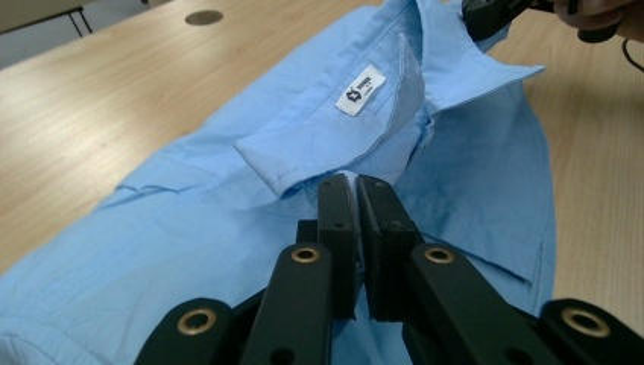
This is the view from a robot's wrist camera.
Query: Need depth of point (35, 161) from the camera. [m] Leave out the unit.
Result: 0.252
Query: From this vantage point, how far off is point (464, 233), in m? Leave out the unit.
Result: 0.209
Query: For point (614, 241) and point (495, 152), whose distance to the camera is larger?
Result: point (495, 152)
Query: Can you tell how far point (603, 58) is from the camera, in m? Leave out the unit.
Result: 0.344
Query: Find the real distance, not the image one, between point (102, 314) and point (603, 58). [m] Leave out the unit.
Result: 0.490
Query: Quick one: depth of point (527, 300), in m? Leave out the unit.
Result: 0.177
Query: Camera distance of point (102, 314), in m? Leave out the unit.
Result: 0.176
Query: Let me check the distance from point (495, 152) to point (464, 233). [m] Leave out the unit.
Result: 0.086
